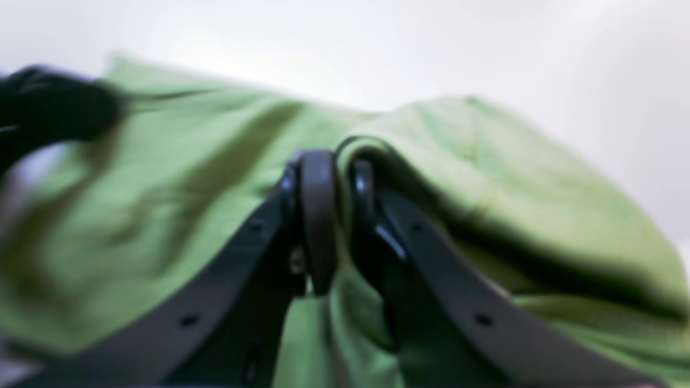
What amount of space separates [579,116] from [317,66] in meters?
0.193

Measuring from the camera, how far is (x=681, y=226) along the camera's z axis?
0.227 m

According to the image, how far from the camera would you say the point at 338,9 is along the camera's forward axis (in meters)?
0.277

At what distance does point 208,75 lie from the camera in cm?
24.8

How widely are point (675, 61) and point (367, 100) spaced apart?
0.816 ft

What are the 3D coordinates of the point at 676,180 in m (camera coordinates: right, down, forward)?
(0.228, -0.009, 0.238)

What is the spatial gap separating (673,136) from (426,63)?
0.185 m

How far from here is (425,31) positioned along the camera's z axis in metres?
0.273

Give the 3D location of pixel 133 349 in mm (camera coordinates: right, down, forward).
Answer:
(-30, 22, 48)

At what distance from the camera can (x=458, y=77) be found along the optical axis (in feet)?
0.850

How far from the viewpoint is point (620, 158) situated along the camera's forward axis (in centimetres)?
24.2

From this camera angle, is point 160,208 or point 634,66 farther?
point 634,66

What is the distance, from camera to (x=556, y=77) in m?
0.263

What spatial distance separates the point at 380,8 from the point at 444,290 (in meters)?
0.273

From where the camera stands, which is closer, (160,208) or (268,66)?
(160,208)

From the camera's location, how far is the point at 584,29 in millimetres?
281

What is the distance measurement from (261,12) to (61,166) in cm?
17.9

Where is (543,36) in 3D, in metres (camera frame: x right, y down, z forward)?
(0.157, -0.125, 0.277)

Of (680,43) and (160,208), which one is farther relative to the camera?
(680,43)

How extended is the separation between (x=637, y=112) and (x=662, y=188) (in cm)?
5.9

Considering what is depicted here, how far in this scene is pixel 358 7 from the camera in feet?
0.912
